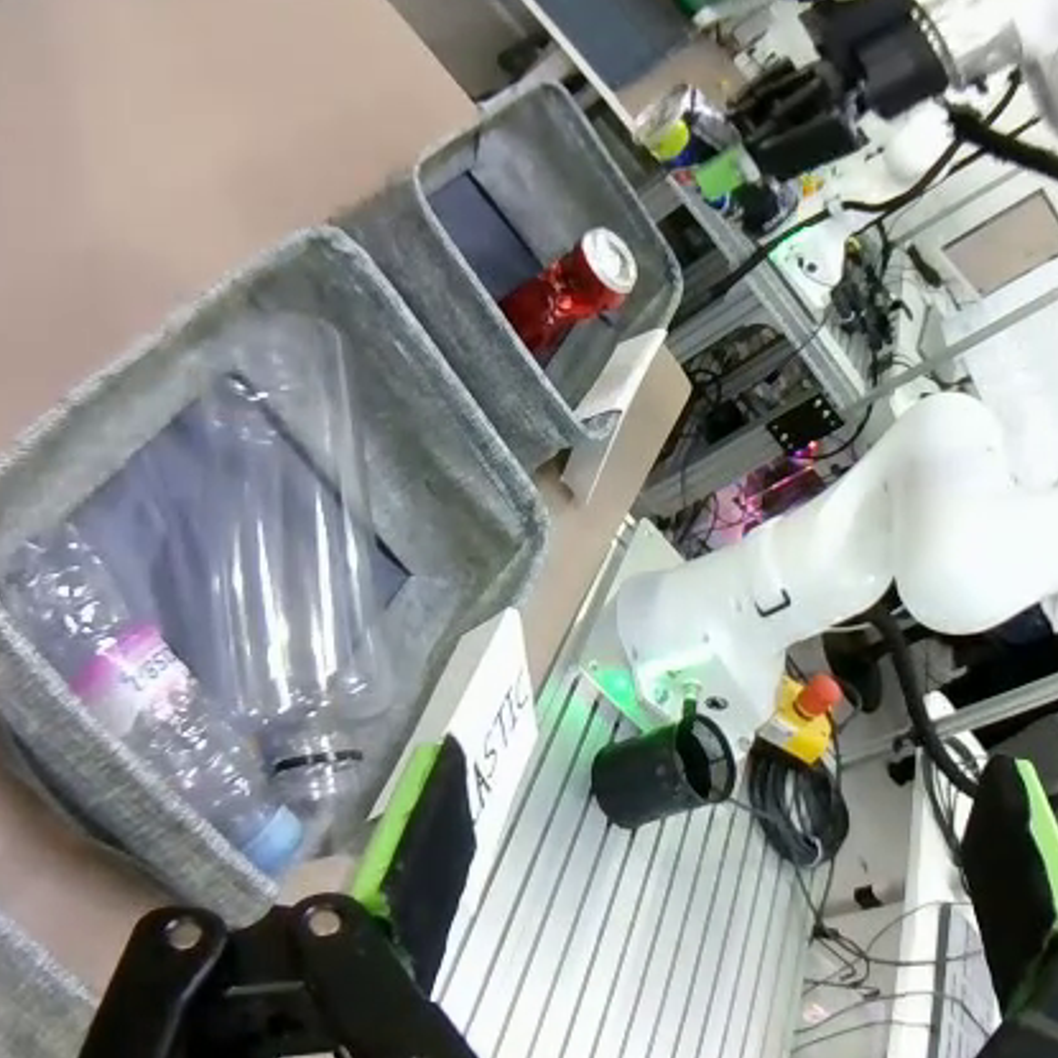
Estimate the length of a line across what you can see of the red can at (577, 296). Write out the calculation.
Physical size: about 4.8 cm
Edge pixels: (551, 263), (592, 316)
Size in the image = sqrt((592 - 551)^2 + (316 - 263)^2) = 67 px
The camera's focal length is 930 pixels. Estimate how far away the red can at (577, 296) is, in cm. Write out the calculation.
Distance from the camera = focal length * physical size / size in the image = 930 * 4.8 / 67 = 66.6 cm
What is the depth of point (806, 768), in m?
1.041
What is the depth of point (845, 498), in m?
0.805
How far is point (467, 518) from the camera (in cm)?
53.4
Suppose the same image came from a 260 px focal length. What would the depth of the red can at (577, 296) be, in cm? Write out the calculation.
Distance from the camera = focal length * physical size / size in the image = 260 * 4.8 / 67 = 18.6 cm
